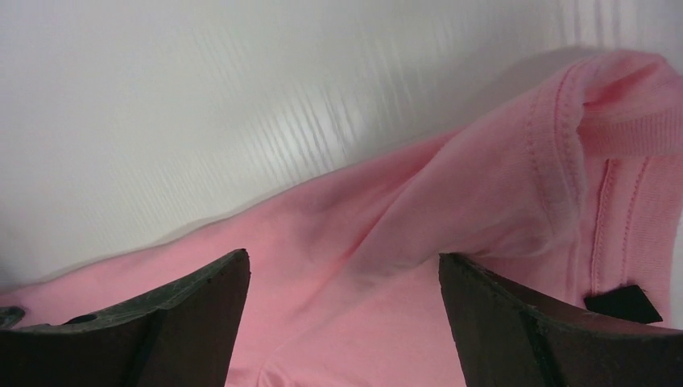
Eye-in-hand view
Query: Which lies at the greater depth: pixel column 102, row 253 or pixel column 444, row 243?
Result: pixel column 102, row 253
Query: how far is pixel column 175, row 52 from pixel column 152, row 349 in real life
Result: roughly 13 centimeters
Query: hey which is further back, pixel column 175, row 52 or pixel column 109, row 121
Result: pixel column 109, row 121
Query: quick q: pixel column 152, row 349 farther from cam than pixel column 426, row 48?
Result: no
Query: Pixel column 373, row 279 is how far from pixel column 109, row 121?
Result: roughly 17 centimeters
Query: How far does the camera sit from pixel column 373, row 279?
Result: roughly 16 centimeters
Query: Estimate the real-world distance between pixel column 102, row 253 and pixel column 444, row 243.
Result: roughly 24 centimeters
